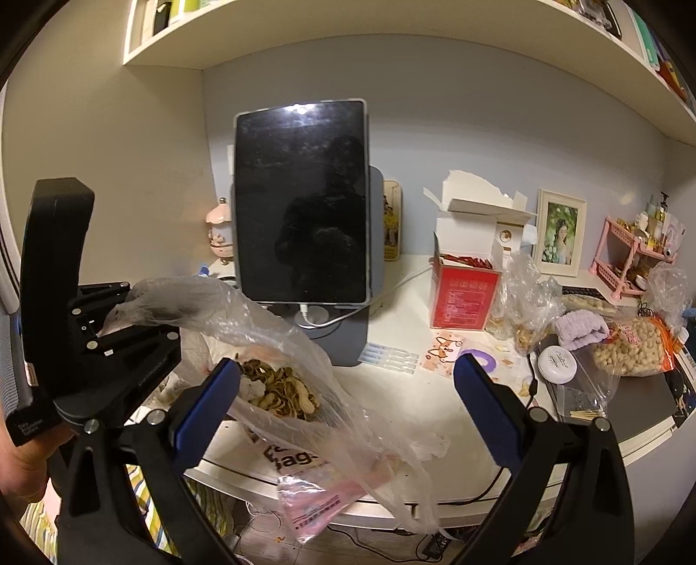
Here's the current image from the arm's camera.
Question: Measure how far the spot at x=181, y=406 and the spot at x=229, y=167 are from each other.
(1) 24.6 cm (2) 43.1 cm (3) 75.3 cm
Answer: 3

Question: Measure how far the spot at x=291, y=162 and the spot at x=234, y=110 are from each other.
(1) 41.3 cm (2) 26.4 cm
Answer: 1

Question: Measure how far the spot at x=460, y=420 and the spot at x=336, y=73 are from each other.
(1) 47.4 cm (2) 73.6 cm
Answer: 2

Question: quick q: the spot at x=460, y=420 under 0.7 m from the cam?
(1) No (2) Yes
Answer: 2

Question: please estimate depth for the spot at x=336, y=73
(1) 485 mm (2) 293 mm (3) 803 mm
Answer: 1

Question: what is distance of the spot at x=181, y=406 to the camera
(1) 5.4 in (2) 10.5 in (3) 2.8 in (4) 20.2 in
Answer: 3

